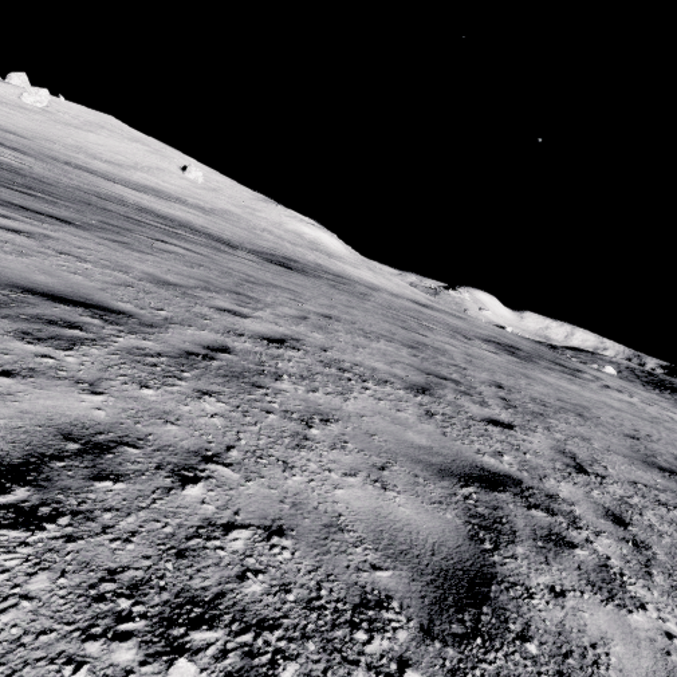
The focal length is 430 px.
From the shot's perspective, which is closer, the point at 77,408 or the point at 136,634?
the point at 136,634

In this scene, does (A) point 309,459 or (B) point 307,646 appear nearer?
(B) point 307,646

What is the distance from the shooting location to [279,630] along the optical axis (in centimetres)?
161

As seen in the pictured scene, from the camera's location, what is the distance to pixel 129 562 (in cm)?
164

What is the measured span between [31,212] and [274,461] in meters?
8.31

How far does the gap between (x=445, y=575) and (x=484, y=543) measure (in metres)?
0.58

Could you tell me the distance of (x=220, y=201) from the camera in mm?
64935

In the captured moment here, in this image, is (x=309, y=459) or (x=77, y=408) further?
(x=309, y=459)

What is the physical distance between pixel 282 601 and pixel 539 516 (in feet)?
8.26

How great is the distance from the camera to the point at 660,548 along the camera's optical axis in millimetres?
3792

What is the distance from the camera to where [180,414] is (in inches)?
111

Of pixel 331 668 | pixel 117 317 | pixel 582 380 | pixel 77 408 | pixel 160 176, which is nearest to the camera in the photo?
pixel 331 668

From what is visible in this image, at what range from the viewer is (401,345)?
390 inches

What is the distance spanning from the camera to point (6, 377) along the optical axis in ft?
8.08

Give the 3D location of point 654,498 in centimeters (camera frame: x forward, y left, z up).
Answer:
(537, -387, -193)

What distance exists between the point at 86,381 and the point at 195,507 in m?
1.28

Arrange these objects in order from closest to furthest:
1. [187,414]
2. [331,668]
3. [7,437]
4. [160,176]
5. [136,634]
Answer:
[136,634] < [331,668] < [7,437] < [187,414] < [160,176]

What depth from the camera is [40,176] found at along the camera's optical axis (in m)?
17.7

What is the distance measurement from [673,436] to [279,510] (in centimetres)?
1569

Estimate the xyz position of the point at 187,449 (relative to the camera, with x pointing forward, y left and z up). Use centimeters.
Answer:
(247, 84, -61)

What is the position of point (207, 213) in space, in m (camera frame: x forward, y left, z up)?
(45.47, 14.13, 13.53)

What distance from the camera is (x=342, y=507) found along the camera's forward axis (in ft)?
8.25

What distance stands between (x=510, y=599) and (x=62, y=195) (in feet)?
52.6
